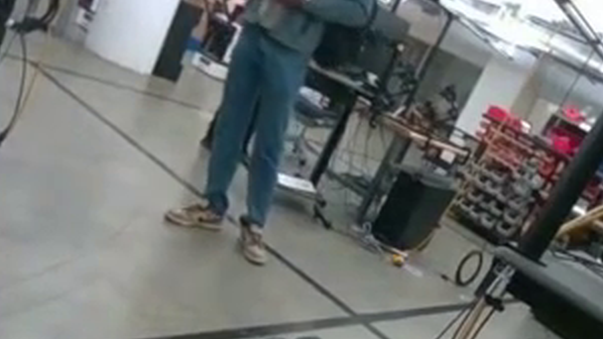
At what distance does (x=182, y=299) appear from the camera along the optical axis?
234.7 centimetres

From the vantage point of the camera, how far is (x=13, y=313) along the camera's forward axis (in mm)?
1863

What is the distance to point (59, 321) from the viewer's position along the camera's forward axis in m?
1.91

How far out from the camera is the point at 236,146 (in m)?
2.94

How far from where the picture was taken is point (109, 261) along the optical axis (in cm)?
238.9

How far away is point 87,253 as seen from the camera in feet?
7.82

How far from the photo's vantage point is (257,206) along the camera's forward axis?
293.1 cm
